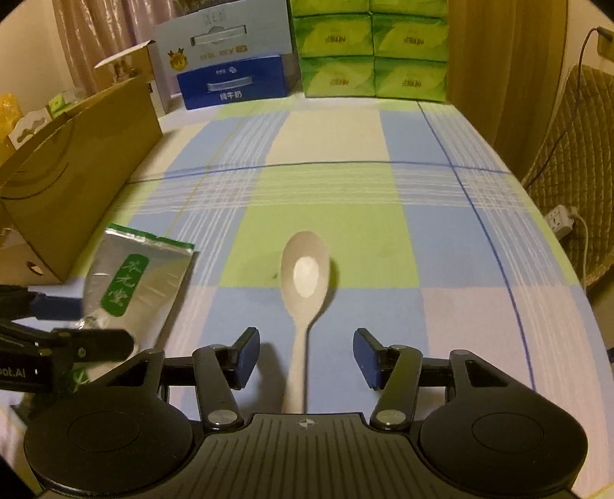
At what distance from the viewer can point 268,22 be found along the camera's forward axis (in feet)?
1.20

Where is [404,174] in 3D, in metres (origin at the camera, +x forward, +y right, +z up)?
(0.281, 0.107, 0.094)

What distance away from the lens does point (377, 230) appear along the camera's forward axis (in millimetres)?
231

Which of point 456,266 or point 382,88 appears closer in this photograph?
point 456,266

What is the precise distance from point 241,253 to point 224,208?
0.07 metres

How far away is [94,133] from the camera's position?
0.26 meters

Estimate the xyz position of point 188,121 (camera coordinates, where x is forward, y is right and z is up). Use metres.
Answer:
(0.467, -0.219, 0.269)

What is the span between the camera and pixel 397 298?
0.611 ft

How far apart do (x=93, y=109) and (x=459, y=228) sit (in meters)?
0.43

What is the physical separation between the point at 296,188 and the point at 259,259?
9.5cm

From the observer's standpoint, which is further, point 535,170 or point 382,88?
point 535,170

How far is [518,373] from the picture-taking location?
0.13 metres

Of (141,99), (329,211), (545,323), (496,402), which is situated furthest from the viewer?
(141,99)

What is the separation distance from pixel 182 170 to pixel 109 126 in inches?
5.10

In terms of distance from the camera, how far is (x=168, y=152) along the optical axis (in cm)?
38.8

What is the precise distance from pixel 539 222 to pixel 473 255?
11.1 cm

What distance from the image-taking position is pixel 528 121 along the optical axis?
567mm

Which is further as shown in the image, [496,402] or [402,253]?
[402,253]

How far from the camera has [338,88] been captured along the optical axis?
1.450ft

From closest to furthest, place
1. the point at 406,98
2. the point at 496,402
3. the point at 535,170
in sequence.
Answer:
the point at 496,402, the point at 406,98, the point at 535,170

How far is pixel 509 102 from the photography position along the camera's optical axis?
1.791ft

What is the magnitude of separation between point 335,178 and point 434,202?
0.10 metres

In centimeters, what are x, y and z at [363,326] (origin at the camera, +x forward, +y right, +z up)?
(17.5, 3.8, -4.1)
